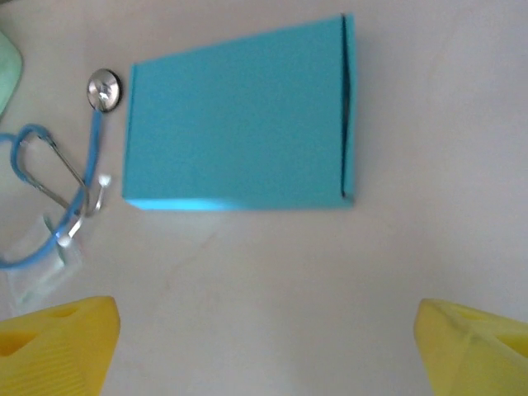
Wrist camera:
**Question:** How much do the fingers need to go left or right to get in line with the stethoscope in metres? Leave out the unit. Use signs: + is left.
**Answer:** +0.171

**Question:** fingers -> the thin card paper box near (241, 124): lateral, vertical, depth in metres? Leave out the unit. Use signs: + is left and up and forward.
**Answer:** [+0.019, +0.012, +0.176]

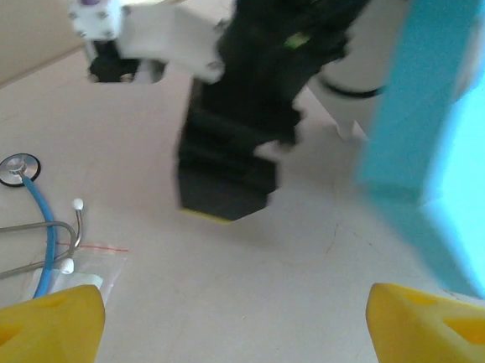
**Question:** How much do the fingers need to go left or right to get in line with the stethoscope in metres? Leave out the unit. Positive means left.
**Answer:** +0.245

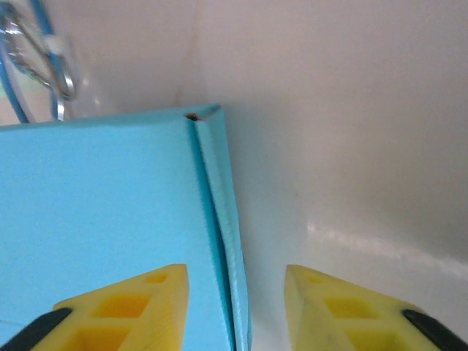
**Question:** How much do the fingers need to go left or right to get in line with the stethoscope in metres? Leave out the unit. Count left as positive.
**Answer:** +0.228

